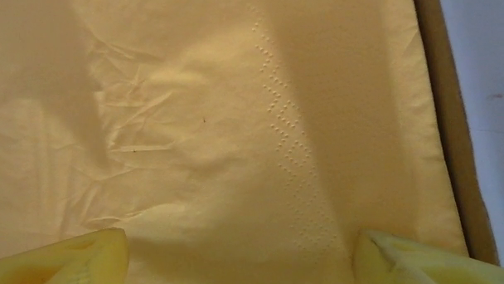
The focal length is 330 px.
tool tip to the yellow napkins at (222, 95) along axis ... 2.0 cm
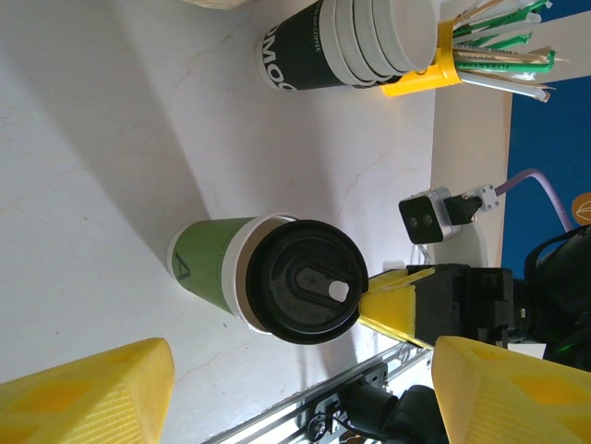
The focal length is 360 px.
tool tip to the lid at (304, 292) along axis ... 12.7 cm
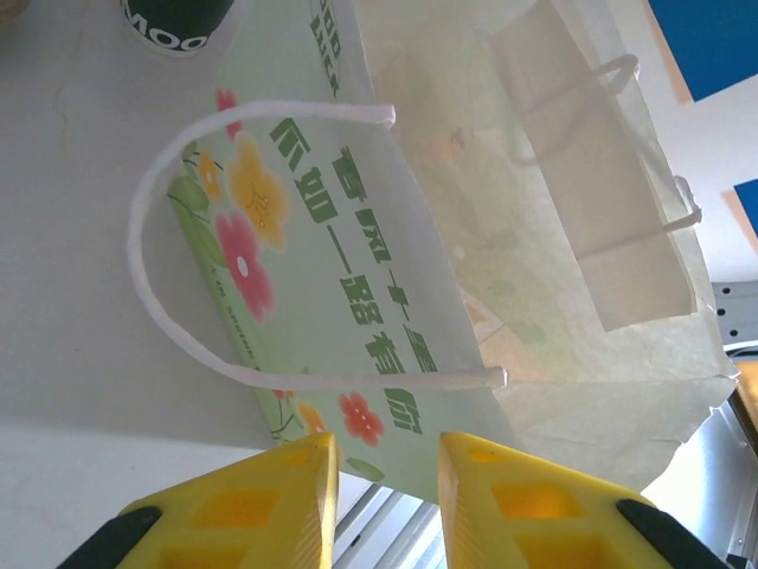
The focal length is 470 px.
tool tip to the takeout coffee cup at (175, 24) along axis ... 28.9 cm
